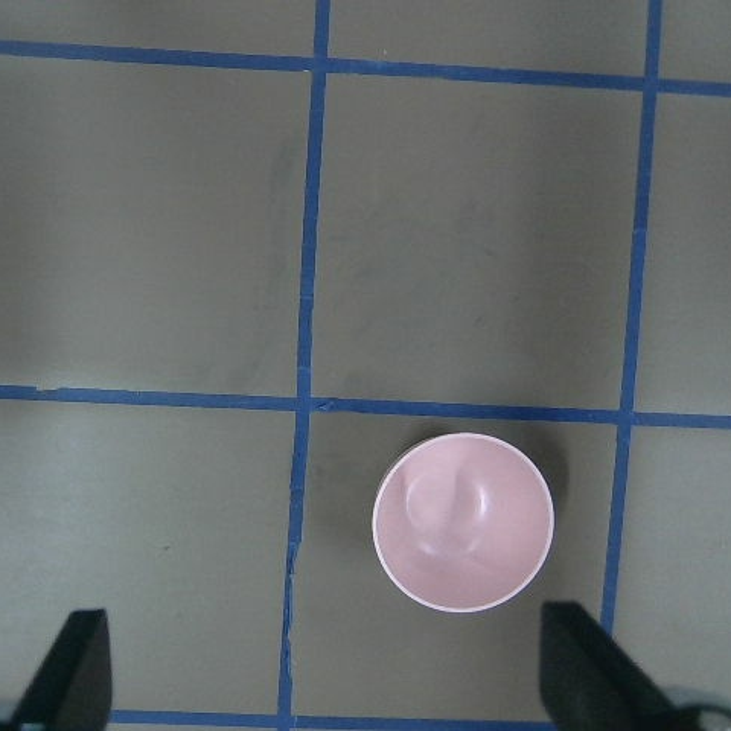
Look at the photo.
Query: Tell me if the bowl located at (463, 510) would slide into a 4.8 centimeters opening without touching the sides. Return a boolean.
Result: False
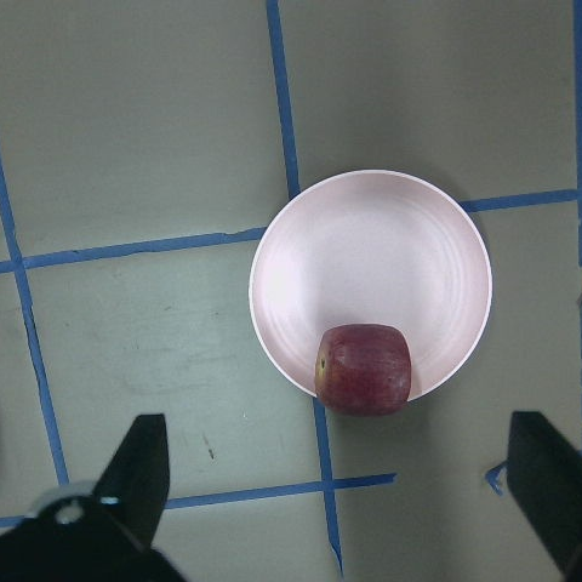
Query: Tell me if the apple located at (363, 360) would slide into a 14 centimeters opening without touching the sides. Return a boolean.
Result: True
